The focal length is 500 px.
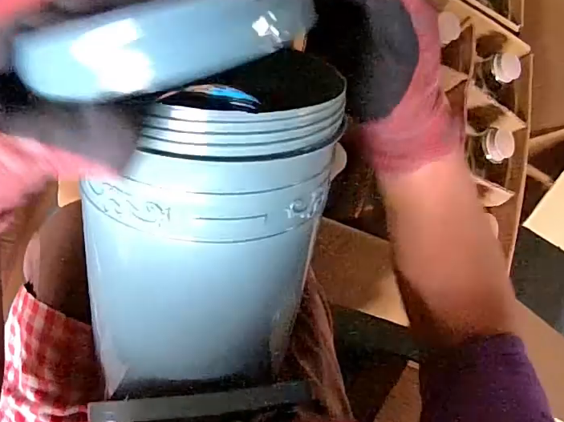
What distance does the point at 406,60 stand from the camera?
22.7 cm

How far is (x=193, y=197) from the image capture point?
19.5 centimetres

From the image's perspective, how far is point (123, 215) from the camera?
0.200 m

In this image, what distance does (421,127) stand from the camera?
0.266 m
